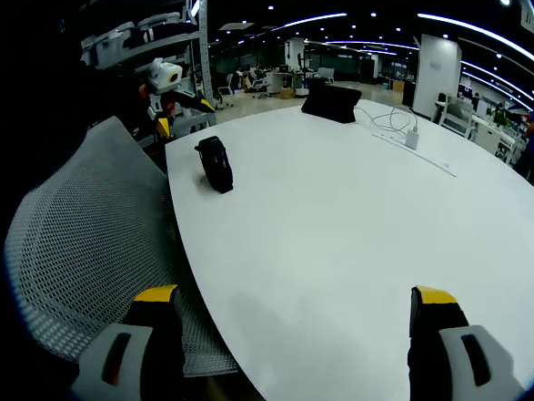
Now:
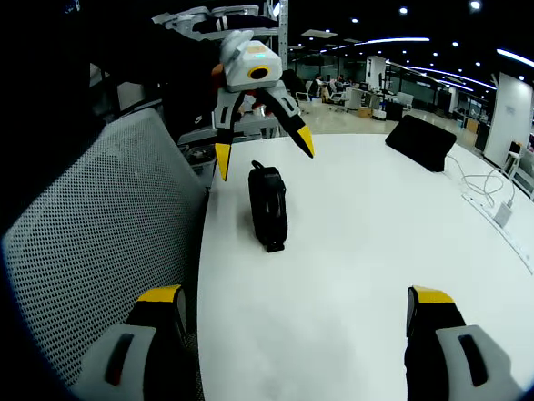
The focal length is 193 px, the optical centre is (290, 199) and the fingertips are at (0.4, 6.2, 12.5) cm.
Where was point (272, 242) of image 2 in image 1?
[223, 186]
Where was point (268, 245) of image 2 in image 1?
[221, 189]
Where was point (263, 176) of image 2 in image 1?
[209, 141]
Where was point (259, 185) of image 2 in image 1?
[207, 146]
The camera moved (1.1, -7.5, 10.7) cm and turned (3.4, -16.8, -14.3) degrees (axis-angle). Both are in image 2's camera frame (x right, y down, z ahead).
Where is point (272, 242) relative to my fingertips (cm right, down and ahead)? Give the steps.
Match in image 1: (223, 186)
Lens distortion: small
With the camera's turn undone = (223, 186) rotated by (-3.4, 16.8, 14.3) degrees = (285, 189)
Shift in y = 189 - 242 = -53 px
Pixels from centre = 189 - 199 = -10 px
Depth = (focal length * move down - pixels from centre * move ahead) / shift = (193 * (-7.5) - (-10) * 10.7) / (-53) = (-1447.5 - (-107)) / (-53) = -1340.5 / (-53) = 25.3 cm
Right of the camera = (x - centre x) * depth / focal length = (272 - 290) * 25.3 / 193 = -2.4 cm
Down from the camera = (y - centre y) * depth / focal length = (242 - 199) * 25.3 / 193 = 5.6 cm
From the fingertips = (right, down, depth) - fingertips = (-2.4, 5.6, 25.3) - (0.4, 6.2, 12.5) = (-2.8, -0.6, 12.8) cm
If I closed now, would that point be between the fingertips? no
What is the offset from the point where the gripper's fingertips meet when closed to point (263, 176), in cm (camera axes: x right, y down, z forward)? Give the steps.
Match in image 1: (209, 141)
Lens distortion: too large to triangulate
Estimated depth ~ 24.1 cm
Right of the camera = (x - centre x) * depth / focal length = (263 - 290) * 24.1 / 193 = -3.4 cm
Down from the camera = (y - centre y) * depth / focal length = (176 - 199) * 24.1 / 193 = -2.9 cm
From the fingertips = (right, down, depth) - fingertips = (-3.4, -2.9, 24.1) - (0.4, 6.2, 12.5) = (-3.8, -9.1, 11.6) cm
If I closed now, would that point be between the fingertips? no
